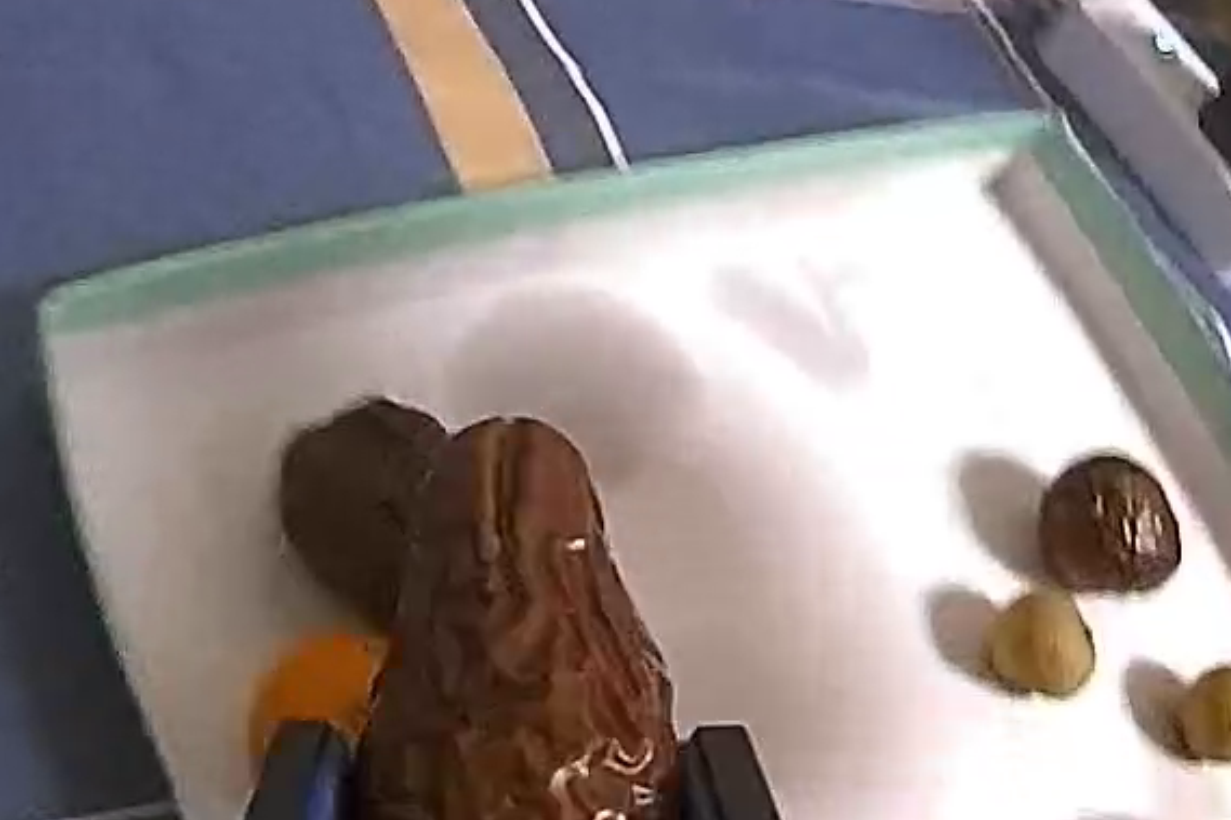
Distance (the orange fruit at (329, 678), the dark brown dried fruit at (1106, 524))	0.191 meters
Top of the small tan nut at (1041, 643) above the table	0.023 meters
